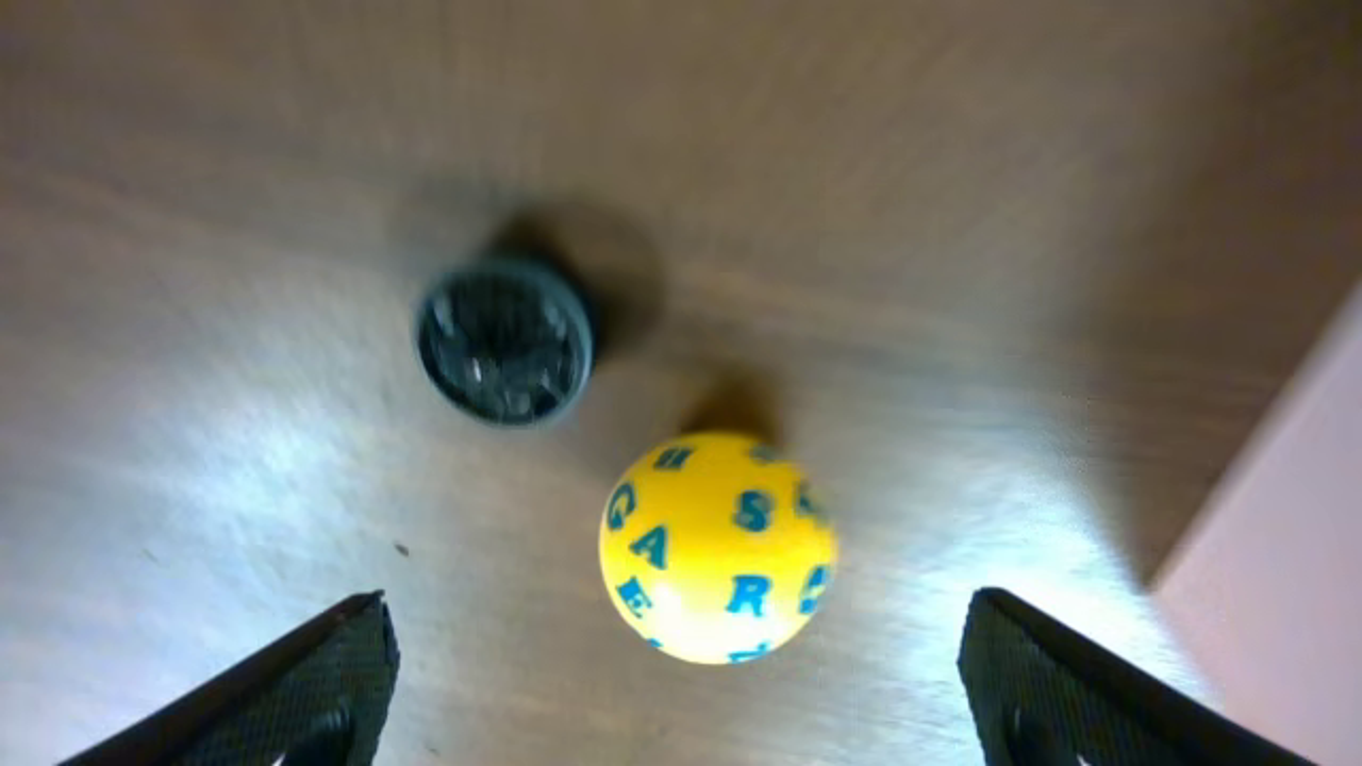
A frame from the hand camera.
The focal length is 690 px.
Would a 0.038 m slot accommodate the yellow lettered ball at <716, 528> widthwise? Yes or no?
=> no
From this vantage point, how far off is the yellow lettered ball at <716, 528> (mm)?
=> About 174 mm.
